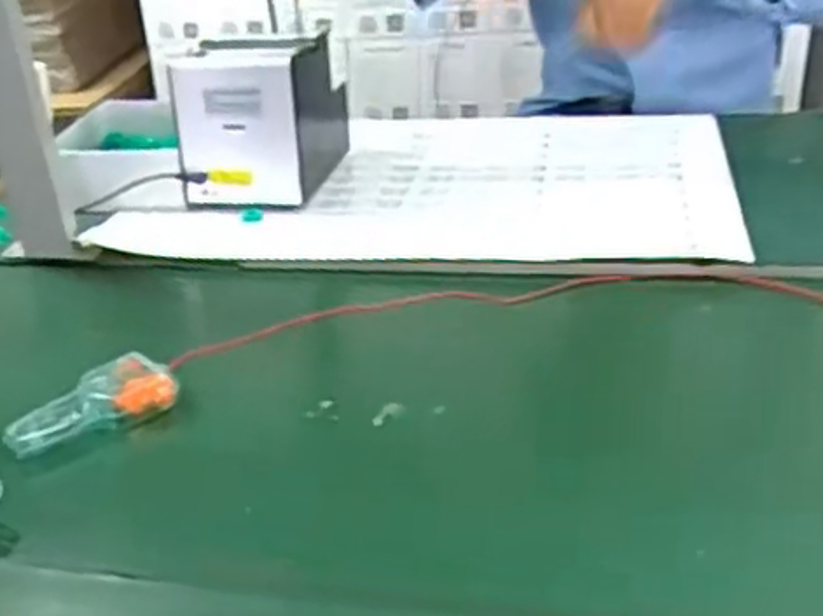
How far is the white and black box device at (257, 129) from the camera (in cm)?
103.4
